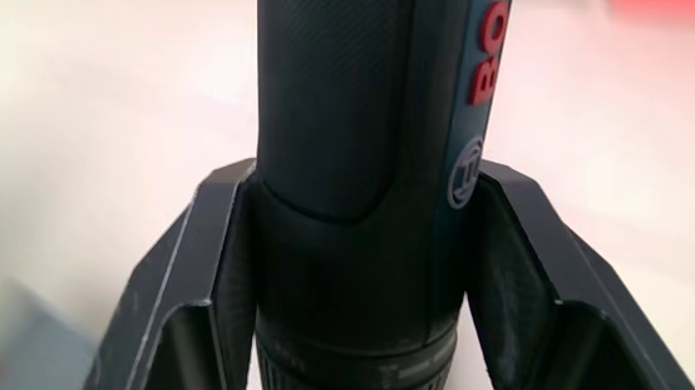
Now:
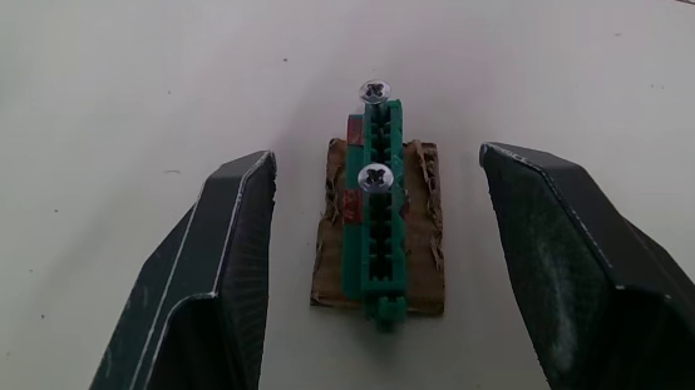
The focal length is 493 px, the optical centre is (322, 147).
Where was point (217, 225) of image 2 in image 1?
on the gripper
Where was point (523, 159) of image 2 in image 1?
on the gripper
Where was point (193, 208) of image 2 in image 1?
on the gripper
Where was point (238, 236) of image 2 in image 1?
on the gripper
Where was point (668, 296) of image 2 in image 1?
on the gripper
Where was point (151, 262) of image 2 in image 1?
on the gripper
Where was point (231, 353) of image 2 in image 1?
on the gripper
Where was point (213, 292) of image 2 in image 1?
on the gripper
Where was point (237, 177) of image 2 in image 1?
on the gripper
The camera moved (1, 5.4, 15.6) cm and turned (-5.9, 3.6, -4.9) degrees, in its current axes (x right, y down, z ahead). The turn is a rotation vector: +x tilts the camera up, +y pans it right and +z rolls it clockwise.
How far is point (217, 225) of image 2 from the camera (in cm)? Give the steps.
Same point in image 1: it moves with the camera, so can't triangulate
Estimated depth ≈ 7.0 cm
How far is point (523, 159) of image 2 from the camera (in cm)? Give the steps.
Same point in image 1: it moves with the camera, so can't triangulate
Estimated depth ≈ 8.6 cm
